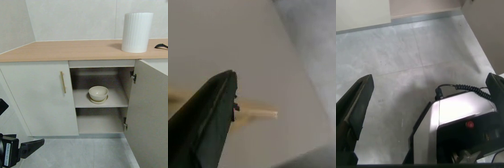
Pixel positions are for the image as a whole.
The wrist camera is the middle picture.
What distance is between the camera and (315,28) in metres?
0.81

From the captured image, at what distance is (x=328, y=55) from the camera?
2.581ft

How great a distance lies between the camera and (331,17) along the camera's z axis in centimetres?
79.4

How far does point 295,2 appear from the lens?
2.771ft

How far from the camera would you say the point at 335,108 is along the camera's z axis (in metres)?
0.76
